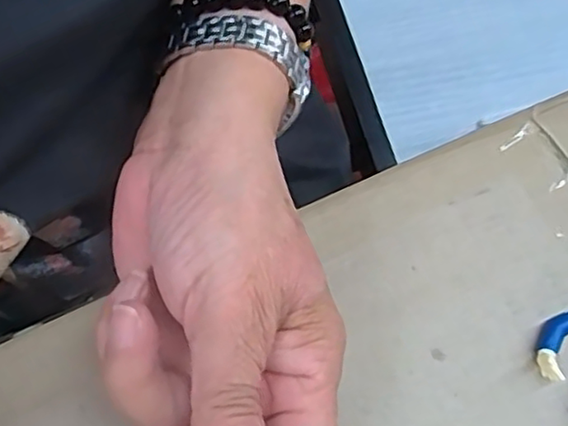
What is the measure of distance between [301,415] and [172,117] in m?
0.107

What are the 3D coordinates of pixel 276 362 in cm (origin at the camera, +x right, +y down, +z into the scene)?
(-0.3, 4.7, 19.4)

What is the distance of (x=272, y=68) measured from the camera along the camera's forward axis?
0.737 ft

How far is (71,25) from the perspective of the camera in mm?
194

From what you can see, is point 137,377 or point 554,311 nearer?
point 137,377

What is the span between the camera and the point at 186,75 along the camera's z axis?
225mm

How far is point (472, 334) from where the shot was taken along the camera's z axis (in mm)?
249

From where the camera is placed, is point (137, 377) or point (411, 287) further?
point (411, 287)

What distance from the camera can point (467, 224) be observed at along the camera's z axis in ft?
0.887

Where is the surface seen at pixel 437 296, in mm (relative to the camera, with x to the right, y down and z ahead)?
(60, 34, 255)

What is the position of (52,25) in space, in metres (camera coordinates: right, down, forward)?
(-0.071, -0.056, 0.190)

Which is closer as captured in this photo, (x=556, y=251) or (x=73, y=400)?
(x=73, y=400)

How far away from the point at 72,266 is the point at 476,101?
1.467 ft

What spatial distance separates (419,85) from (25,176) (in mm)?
445

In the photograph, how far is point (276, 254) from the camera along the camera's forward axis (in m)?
0.190

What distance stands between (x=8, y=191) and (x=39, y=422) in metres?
0.089

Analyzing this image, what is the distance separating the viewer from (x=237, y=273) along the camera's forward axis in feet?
0.596

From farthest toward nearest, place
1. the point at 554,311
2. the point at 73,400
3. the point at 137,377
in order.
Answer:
the point at 554,311
the point at 73,400
the point at 137,377

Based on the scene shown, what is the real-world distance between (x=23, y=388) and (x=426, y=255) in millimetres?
168

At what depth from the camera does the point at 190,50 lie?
0.751 ft

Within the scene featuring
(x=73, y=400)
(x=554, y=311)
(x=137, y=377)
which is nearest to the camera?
(x=137, y=377)

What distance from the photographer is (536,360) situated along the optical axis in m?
0.245

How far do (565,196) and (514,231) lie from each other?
1.17 inches
